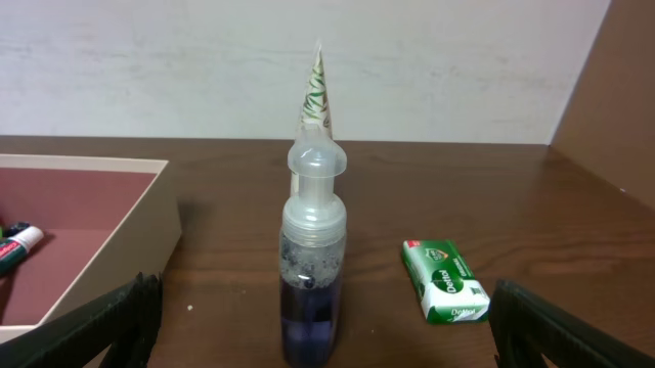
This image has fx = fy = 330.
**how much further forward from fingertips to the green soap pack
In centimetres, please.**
Something like 15 centimetres.

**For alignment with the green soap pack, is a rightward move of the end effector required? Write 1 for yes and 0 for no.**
1

